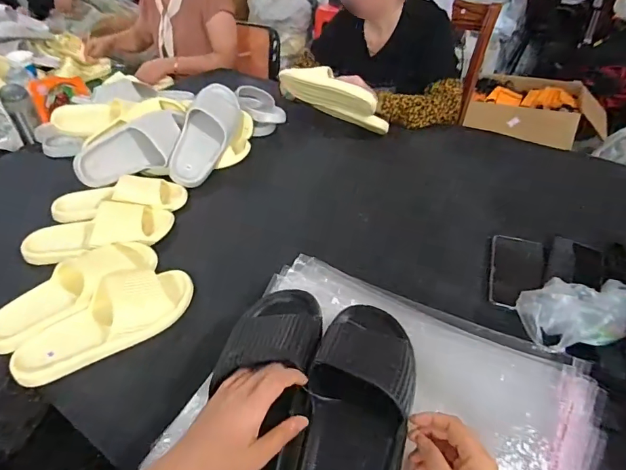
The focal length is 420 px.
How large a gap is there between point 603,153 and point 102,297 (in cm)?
251.4

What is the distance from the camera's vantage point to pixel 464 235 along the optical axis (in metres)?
0.752

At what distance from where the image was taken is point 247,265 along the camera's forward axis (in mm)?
762

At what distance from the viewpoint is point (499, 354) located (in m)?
0.482

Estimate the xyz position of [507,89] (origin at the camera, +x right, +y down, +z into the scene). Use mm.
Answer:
(1118, -836, 2442)

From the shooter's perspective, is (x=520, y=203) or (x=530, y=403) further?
(x=520, y=203)

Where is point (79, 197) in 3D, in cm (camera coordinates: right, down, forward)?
(-46.0, -7.3, 83.6)

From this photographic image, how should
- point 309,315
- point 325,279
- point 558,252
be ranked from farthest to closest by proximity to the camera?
point 558,252 > point 325,279 > point 309,315

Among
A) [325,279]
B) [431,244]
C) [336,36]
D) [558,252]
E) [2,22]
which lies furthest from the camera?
[2,22]

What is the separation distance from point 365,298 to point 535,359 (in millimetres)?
210

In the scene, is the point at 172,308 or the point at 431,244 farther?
the point at 431,244

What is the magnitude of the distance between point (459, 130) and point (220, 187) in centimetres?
60.3

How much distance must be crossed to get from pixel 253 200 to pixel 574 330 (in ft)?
2.027

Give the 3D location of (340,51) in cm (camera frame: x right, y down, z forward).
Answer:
(8.1, -55.1, 127.7)

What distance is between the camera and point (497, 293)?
658mm

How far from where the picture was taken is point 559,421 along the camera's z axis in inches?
16.44

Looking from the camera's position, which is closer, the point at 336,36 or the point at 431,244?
the point at 431,244

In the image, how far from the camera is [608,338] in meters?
0.524

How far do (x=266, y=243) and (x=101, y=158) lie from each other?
0.371 m

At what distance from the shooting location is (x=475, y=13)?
56.57 inches

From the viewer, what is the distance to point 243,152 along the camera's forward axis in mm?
978

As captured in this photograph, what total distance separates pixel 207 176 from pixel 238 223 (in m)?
0.138

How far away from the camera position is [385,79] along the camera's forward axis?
127.4 cm
